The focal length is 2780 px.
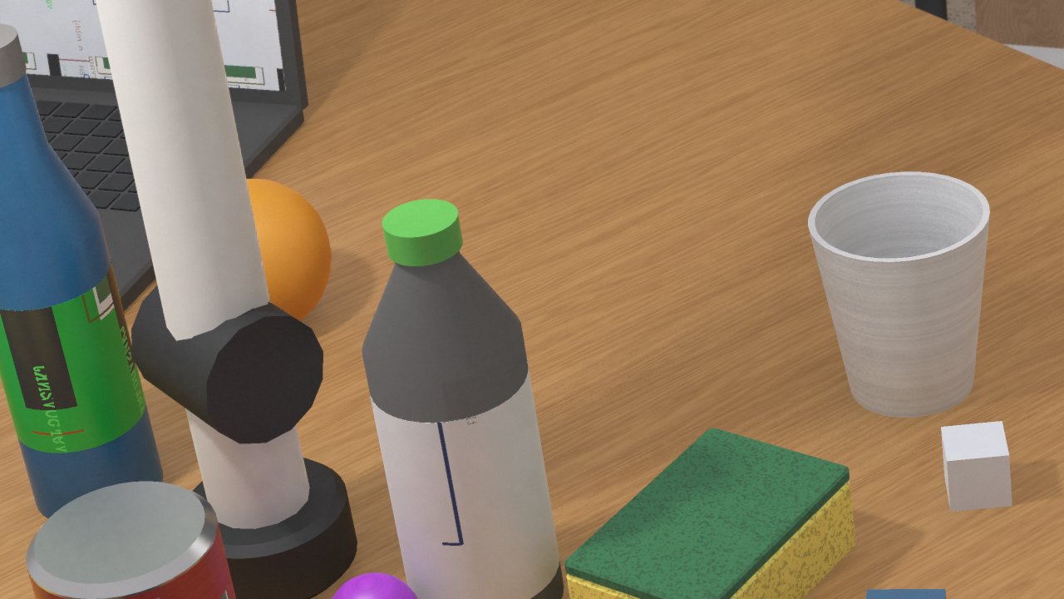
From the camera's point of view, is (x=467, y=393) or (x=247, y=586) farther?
(x=247, y=586)

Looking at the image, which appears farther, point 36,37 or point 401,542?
point 36,37

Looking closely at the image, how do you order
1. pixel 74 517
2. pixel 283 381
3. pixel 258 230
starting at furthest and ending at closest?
pixel 258 230 → pixel 283 381 → pixel 74 517

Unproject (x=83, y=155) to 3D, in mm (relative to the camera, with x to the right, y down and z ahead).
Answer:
(-252, -81, 1561)

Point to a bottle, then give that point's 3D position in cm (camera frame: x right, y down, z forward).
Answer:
(457, 421), at (-2.9, 4.8, 109.4)

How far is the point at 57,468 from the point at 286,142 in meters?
0.367

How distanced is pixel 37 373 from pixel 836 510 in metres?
0.356

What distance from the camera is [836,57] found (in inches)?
61.68

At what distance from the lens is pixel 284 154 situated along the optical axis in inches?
61.33

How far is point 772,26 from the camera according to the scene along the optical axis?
1613mm

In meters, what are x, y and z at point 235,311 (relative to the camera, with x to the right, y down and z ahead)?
(-0.121, 0.005, 1.131)

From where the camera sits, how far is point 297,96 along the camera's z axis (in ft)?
5.180

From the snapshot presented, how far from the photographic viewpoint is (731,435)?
118.3 centimetres

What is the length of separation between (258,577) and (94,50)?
537 millimetres

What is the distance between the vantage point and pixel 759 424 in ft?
4.135

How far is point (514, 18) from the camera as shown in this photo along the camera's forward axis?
1.671 m

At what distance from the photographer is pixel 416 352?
1086 millimetres

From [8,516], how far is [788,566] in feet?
1.239
